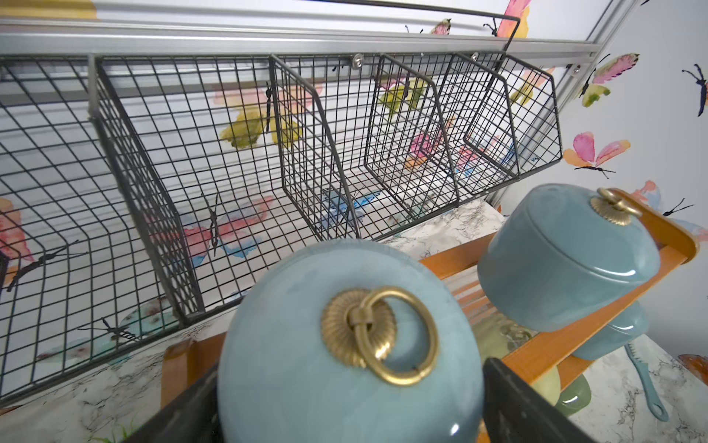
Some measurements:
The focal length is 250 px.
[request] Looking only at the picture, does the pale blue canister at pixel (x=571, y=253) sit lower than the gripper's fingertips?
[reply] no
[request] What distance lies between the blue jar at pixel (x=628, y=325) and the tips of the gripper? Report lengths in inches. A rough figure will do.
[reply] roughly 14 inches
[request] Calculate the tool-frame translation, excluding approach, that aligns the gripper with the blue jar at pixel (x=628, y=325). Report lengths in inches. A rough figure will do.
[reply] 12 inches to the right; 5 inches down
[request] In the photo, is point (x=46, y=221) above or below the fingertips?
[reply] above
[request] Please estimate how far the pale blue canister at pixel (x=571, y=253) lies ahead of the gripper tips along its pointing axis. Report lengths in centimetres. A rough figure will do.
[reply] roughly 6 centimetres
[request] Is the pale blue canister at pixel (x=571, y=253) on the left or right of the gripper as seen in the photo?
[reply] right
